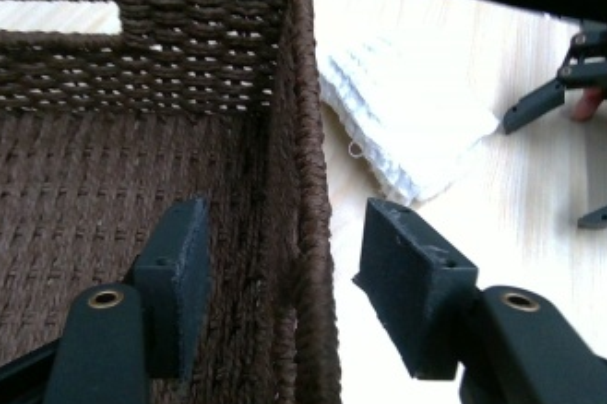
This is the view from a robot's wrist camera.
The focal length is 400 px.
If the basket @ (39, 133) stays put, which way does the white cloth @ (416, 118) go to reach it, right or left? Answer: left
Can you confirm whether the white cloth @ (416, 118) is wider than 1.2 inches? Reply YES or NO. Answer: YES
